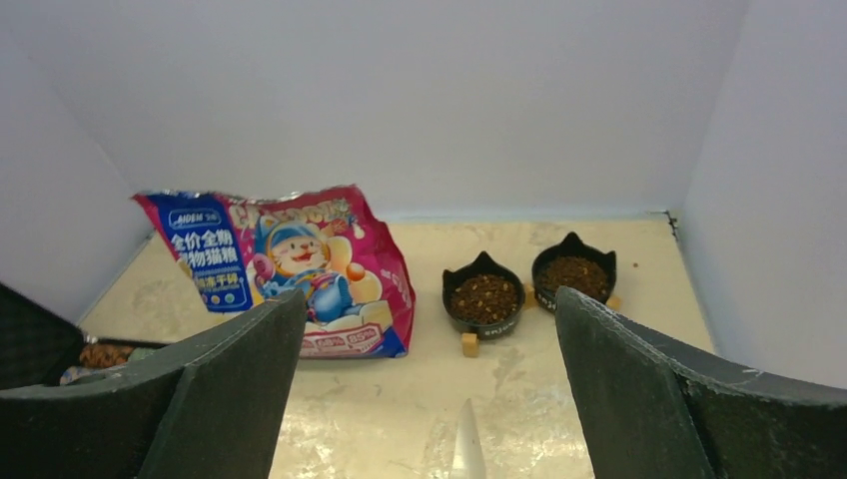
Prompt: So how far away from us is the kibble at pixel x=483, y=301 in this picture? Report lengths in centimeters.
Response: The kibble at pixel x=483, y=301 sits about 67.8 centimeters away.

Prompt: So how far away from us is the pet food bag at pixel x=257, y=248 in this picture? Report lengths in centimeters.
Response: The pet food bag at pixel x=257, y=248 sits about 56.5 centimeters away.

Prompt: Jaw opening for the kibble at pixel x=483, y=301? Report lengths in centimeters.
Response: Probably around 10.5 centimeters.

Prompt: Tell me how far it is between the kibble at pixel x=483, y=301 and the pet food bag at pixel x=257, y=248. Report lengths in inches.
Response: The distance is about 13.4 inches.

